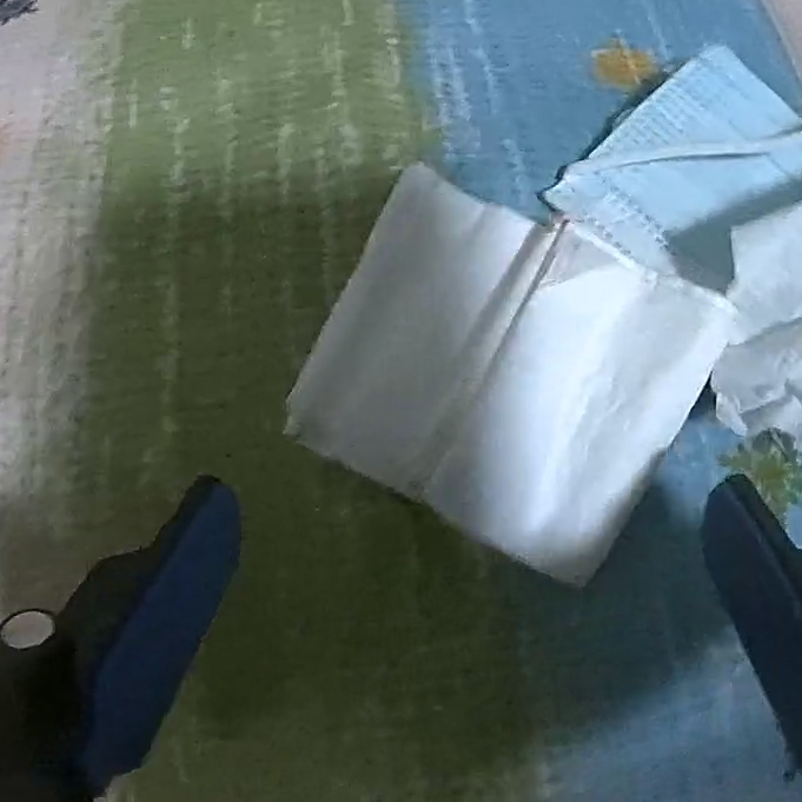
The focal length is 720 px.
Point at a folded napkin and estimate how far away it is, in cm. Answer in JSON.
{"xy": [522, 375], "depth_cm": 13.3}
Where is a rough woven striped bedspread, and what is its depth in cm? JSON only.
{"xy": [251, 186], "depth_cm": 16.6}
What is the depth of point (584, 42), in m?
0.197
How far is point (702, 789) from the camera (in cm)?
11.3
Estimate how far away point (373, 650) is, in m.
0.124
